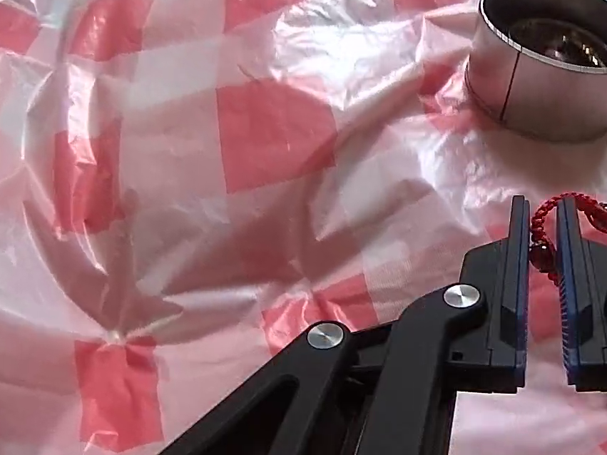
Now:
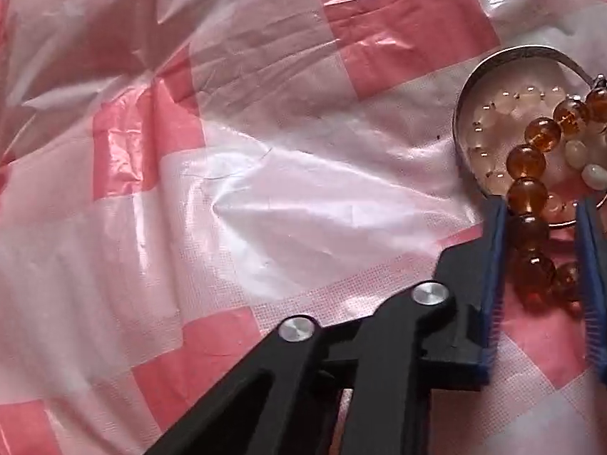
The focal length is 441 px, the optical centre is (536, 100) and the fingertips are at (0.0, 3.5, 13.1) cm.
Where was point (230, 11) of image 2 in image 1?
[405, 249]
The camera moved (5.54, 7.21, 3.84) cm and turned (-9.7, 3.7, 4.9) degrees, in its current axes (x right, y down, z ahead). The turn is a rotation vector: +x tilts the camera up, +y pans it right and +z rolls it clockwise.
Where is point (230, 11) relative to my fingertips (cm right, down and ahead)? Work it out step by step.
Same point in image 1: (405, 249)
Lens distortion: too large to triangulate
Depth ≈ 13.8 cm
Right of the camera ≈ -11.8 cm
Down from the camera ≈ -3.4 cm
From the fingertips = (right, down, depth) - fingertips = (-11.8, -3.4, 13.8) - (0.0, 3.5, 13.1) = (-11.8, -6.9, 0.7) cm
Between the fingers? no
